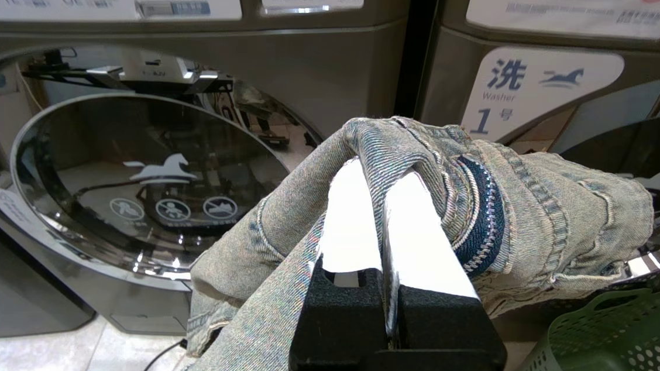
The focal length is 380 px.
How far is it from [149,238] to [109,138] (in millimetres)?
223

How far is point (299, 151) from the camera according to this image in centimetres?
52.9

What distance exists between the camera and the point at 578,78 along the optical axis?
1.314ft

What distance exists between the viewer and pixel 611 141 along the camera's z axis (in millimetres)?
485

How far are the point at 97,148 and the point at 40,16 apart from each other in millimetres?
198

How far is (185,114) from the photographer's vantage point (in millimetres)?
486

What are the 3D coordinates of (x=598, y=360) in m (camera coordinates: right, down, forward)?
(0.714, 0.466, 0.990)

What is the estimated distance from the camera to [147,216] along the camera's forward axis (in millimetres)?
630

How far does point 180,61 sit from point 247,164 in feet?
0.602

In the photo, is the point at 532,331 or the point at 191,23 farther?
the point at 532,331

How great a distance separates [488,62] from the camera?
397mm

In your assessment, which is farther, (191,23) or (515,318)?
(515,318)

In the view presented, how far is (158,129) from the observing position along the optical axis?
19.90 inches

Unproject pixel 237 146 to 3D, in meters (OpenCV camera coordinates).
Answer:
(-0.127, -0.055, 0.531)

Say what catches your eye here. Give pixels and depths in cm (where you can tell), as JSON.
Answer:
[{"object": "laundry basket", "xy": [628, 340], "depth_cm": 93.9}, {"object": "denim garment", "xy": [528, 205]}]

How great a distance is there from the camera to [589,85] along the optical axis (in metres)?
0.406

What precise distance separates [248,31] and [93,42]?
0.158 metres

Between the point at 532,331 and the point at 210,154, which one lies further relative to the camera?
the point at 532,331
